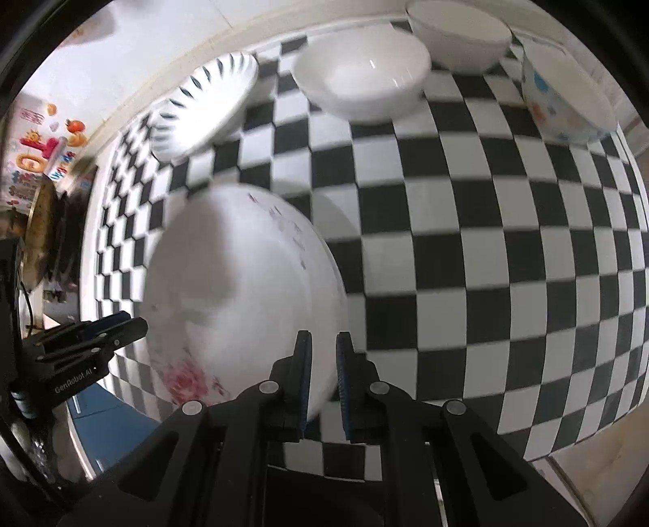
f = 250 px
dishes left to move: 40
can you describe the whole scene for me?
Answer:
a robot's black gripper is reaching over a table with a black and white checkered top. a big white plate with a pink floral design sits near the jaws, and a ribbed dish with dark marks and some bowls are along the far edge. there's a colorful printed package off to the left.
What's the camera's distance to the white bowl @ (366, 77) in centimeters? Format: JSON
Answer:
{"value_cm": 18.3}
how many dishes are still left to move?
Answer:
40 dishes
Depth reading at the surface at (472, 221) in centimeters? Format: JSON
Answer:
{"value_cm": 15.8}
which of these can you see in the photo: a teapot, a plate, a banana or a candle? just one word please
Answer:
plate
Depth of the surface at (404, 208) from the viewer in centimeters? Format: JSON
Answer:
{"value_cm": 17.4}
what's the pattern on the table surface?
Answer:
it's a black and white checkered pattern.
